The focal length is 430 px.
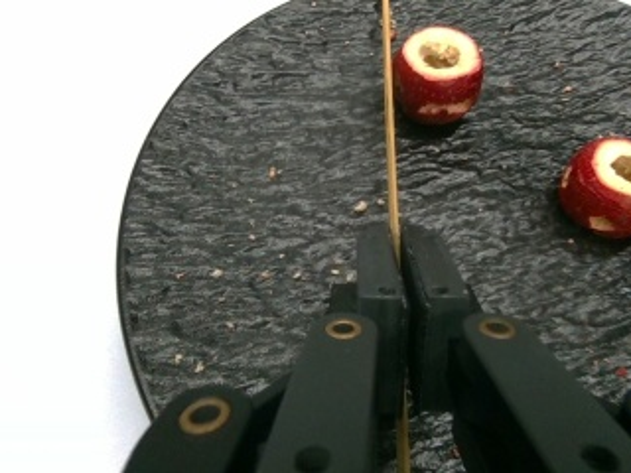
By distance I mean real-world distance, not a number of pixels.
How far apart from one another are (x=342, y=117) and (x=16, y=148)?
0.115m

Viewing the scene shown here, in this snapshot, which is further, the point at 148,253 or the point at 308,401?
the point at 148,253

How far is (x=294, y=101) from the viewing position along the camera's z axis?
143 mm

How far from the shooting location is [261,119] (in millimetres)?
138

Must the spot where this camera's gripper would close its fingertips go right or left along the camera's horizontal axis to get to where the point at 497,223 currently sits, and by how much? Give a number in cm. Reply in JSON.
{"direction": "right", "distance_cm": 3.7}

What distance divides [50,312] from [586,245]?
16.0 centimetres

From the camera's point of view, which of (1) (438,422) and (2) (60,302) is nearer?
(1) (438,422)

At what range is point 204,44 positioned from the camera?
0.594ft

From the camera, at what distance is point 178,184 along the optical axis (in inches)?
4.84

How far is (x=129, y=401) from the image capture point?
11.7 cm

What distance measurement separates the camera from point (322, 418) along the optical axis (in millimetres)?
52

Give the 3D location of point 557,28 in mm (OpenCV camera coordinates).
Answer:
(92, -79, 154)

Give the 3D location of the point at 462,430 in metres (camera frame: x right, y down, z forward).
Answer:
(0.025, 0.033, 0.071)

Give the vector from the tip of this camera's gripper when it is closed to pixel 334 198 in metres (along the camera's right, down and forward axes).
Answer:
(-0.013, -0.019, 0.018)

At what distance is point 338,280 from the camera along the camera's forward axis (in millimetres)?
118

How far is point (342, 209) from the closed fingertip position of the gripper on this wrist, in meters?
0.025

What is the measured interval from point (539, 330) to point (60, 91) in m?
0.187

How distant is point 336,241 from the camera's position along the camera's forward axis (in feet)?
0.407

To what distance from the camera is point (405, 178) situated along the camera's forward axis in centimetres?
13.5

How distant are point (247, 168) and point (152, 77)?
0.073 m

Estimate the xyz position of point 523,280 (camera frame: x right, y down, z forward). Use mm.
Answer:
(60, 13, 119)

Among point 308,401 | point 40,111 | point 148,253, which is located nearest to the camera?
point 308,401

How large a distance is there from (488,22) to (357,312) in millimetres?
137

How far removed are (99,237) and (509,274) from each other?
0.126m

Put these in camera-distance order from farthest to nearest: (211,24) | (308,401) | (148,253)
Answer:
(211,24) > (148,253) > (308,401)

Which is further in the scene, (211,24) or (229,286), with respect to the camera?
(211,24)

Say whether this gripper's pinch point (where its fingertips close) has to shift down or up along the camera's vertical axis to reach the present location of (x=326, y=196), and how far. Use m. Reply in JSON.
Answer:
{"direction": "up", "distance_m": 0.020}
